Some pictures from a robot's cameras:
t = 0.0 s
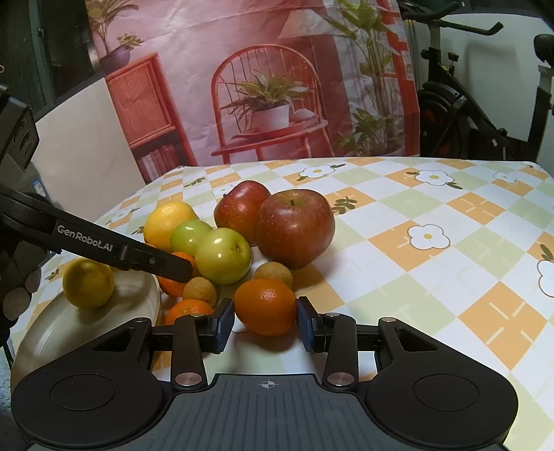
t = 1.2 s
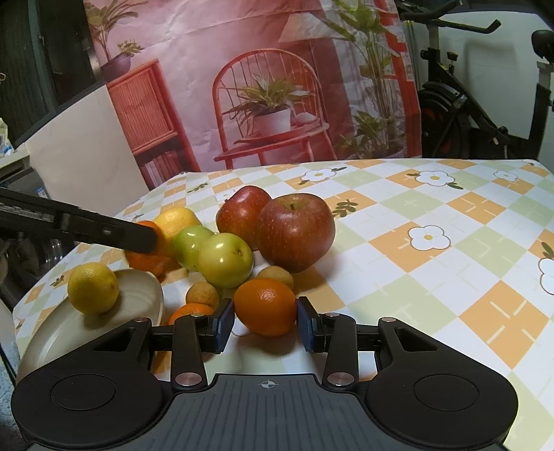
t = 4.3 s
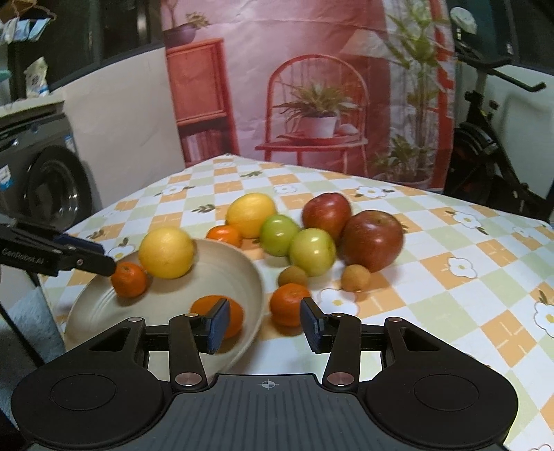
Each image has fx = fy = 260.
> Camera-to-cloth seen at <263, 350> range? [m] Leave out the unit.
0.192
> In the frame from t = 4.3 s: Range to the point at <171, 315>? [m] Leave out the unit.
0.223
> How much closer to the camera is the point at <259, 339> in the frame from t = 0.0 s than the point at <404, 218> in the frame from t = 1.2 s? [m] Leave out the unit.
0.068
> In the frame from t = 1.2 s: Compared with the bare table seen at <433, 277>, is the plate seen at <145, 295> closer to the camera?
nope
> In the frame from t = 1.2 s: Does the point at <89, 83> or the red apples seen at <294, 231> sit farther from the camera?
point at <89, 83>
